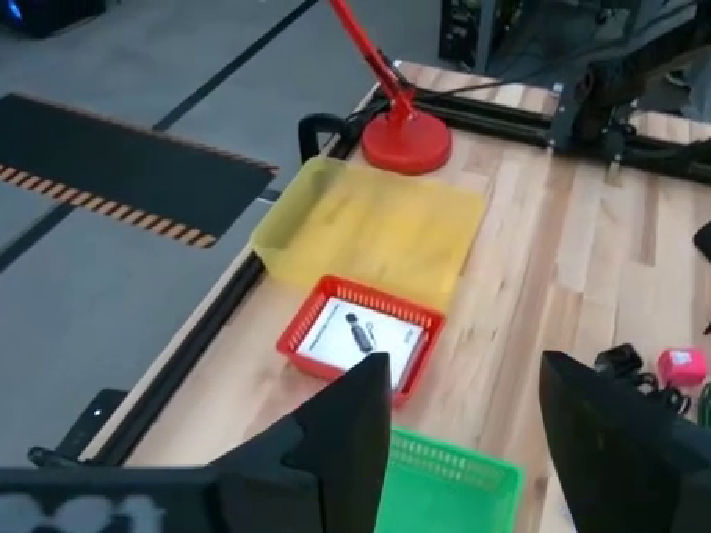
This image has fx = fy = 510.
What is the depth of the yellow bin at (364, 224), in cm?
67.3
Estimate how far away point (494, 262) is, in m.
0.688
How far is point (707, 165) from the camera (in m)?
0.823
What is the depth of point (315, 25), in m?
2.948
